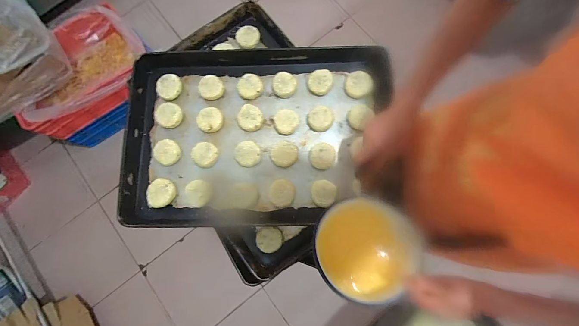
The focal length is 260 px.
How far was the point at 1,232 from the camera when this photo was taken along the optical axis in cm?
125.7

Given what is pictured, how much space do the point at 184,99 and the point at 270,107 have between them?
21.1 cm

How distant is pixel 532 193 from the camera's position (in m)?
0.239

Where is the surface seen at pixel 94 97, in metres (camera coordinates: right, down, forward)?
(-0.827, -0.279, 1.109)

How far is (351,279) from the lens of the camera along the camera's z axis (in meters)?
0.413

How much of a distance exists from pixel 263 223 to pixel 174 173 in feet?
0.777

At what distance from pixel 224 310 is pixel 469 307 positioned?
1.369 m

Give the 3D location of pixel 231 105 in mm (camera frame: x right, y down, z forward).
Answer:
(-142, -141, 636)

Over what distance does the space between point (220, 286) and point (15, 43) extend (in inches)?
55.32

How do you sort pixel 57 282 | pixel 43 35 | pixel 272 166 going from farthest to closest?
1. pixel 57 282
2. pixel 43 35
3. pixel 272 166

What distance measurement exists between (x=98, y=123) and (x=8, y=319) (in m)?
0.858

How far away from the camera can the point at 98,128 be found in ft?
4.173

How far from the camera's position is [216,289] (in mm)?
1447

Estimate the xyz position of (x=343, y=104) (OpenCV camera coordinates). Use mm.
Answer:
(131, -140, 627)

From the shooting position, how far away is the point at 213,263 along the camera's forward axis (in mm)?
1518

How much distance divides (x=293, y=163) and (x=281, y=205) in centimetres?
9.9

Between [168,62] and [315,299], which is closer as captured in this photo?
[168,62]

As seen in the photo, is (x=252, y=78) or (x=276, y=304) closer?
(x=252, y=78)

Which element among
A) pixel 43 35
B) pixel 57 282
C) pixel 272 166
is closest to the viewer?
pixel 272 166

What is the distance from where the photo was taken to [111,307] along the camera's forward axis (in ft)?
4.011

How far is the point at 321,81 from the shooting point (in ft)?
2.017

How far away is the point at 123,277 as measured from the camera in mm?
1373

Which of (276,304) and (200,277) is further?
(200,277)
